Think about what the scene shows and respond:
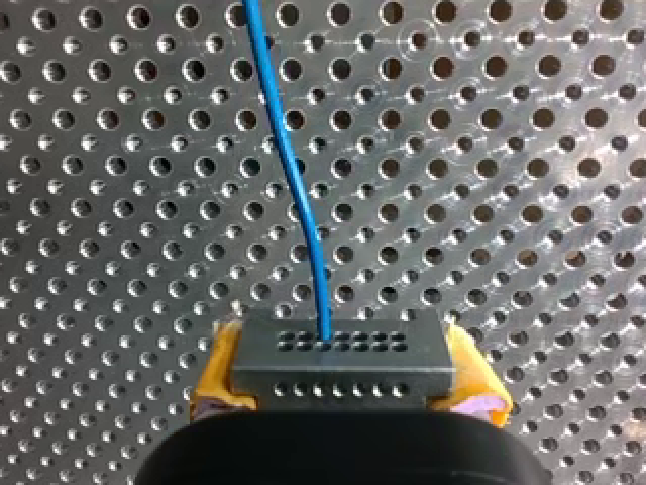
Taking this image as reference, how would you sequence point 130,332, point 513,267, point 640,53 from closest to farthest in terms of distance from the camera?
point 640,53
point 513,267
point 130,332

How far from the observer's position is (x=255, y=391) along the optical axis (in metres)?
0.114

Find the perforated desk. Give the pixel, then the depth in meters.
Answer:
(608, 203), 0.252 meters

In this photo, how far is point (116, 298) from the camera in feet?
0.977

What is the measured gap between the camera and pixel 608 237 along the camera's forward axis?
0.853 feet

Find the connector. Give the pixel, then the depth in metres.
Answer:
[342, 354], 0.113 metres

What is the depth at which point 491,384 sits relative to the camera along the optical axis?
4.55 inches

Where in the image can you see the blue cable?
(295, 172)

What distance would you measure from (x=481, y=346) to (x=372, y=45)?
0.475ft

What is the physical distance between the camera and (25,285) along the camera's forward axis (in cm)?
30.5

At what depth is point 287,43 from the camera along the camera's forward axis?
244mm

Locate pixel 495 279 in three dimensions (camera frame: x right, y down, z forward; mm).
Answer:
(78, 17, 273)

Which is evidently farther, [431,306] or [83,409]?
[83,409]

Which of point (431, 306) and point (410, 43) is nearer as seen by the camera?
point (410, 43)

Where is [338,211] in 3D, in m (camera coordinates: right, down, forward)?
(0.007, -0.014, 0.272)

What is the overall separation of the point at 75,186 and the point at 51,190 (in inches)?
0.49

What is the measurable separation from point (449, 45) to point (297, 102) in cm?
6.4

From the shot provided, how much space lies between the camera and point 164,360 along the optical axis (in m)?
0.308

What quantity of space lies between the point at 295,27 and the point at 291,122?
1.49 inches

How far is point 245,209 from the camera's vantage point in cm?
27.3
